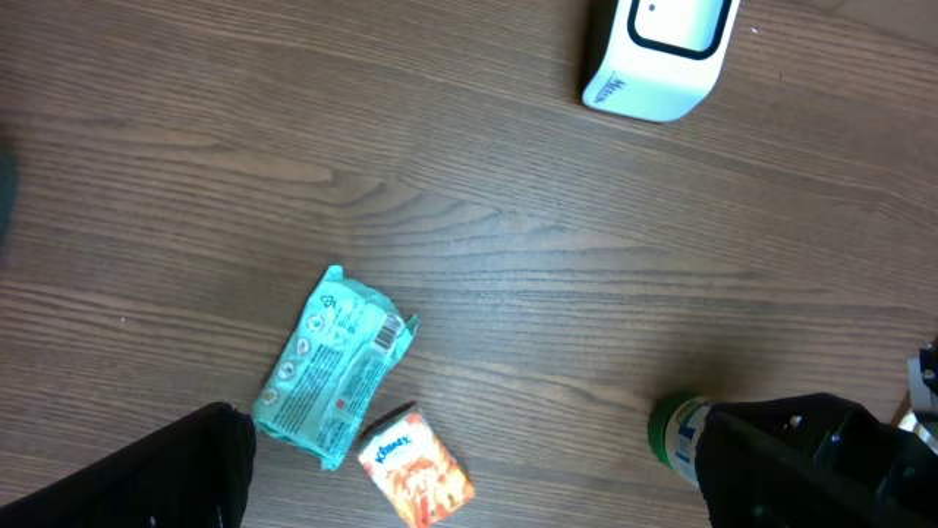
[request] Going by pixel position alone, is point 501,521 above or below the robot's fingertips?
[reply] In the 2D image, point 501,521 is below the robot's fingertips.
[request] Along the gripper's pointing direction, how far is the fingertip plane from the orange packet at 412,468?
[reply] Something like 0.16 m.
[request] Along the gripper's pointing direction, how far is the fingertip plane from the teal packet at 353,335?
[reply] Something like 0.21 m.
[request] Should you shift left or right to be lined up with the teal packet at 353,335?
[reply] Left, as far as I can tell.
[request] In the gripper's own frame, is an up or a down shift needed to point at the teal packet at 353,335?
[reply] Move the gripper down.
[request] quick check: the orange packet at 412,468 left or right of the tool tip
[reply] Left, judging by the image.
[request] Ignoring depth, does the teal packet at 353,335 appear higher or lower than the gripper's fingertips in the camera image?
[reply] In the camera image, the teal packet at 353,335 appears higher than the gripper's fingertips.
